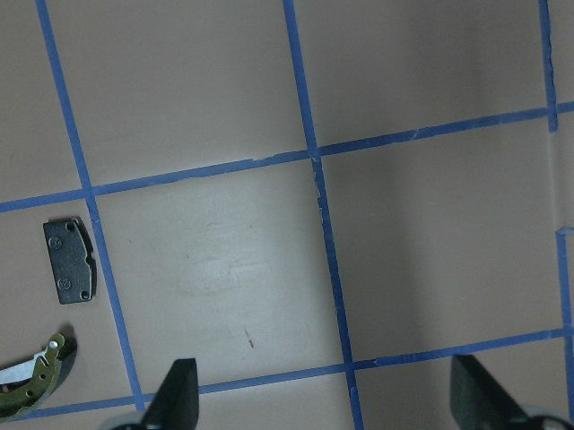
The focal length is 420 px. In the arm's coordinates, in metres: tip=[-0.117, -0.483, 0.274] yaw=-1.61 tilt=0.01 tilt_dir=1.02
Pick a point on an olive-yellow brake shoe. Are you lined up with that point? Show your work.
Olive-yellow brake shoe: pixel (31, 388)
Going straight down, the gripper lands at: (305, 242)
Error right in the image: about -0.302 m
Error up in the image: about -0.154 m
Image right, in the arm's axes = (cos(yaw), sin(yaw)) = (cos(-1.61), sin(-1.61)) = (-0.039, -0.999)
Image up, in the arm's axes = (-sin(yaw), cos(yaw)) = (0.999, -0.039)
Move = error right * image right + error up * image up = -0.302 * (-0.039, -0.999) + (-0.154) * (0.999, -0.039) = (-0.142, 0.308) m
New position = tip + move = (-0.117, -0.483) + (-0.142, 0.308) = (-0.259, -0.175) m
Length of the move = sqrt((-0.142)^2 + 0.308^2) = 0.339 m
Lined up (within 0.02 m)? 0.339 >= 0.02, so no
